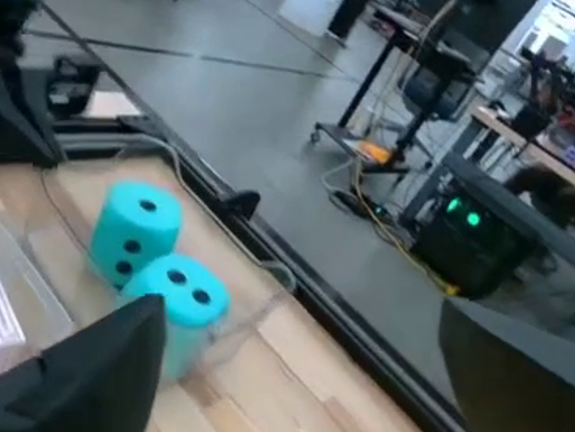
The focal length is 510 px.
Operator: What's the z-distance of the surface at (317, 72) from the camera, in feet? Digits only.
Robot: 16.8
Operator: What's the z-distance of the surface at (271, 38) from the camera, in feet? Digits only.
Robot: 17.1
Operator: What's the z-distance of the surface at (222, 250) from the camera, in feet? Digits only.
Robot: 2.2
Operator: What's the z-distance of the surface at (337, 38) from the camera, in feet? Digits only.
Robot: 18.7
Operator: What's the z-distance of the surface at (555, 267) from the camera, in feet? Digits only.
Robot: 11.5
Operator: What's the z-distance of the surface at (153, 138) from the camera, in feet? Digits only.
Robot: 2.5
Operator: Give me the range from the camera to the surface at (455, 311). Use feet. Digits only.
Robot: 0.3
